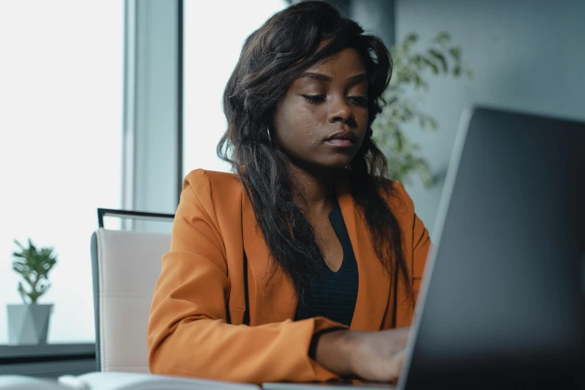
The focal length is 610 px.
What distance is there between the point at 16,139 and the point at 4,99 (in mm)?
126

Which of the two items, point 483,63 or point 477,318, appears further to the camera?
point 483,63

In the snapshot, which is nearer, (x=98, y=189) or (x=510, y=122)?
(x=510, y=122)

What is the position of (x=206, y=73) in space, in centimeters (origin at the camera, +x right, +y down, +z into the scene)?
(-37, -52, 261)

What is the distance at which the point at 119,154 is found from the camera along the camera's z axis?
2.32 m

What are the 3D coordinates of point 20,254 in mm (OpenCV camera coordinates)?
(-785, 171, 1751)

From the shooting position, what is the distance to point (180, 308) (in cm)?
89

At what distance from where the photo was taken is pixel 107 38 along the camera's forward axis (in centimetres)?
230

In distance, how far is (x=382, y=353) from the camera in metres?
0.62

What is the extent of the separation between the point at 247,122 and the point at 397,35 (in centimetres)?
219

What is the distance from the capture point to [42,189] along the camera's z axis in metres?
1.97

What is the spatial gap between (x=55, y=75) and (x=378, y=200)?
1260 mm

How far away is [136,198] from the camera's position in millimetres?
2393

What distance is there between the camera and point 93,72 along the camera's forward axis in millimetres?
2225

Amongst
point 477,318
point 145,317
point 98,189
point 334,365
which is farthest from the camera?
point 98,189

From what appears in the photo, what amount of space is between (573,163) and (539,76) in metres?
2.64

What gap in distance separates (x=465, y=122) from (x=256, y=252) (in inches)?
29.2

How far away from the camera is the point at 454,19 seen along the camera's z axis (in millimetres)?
3129

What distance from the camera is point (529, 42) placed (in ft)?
9.63

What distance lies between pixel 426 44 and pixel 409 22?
177mm

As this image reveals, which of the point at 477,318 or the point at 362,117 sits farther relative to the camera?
the point at 362,117

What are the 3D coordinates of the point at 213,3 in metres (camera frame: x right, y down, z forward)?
(-0.35, -0.84, 2.66)

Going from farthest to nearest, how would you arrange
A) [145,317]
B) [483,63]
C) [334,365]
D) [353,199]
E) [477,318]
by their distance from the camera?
[483,63], [353,199], [145,317], [334,365], [477,318]
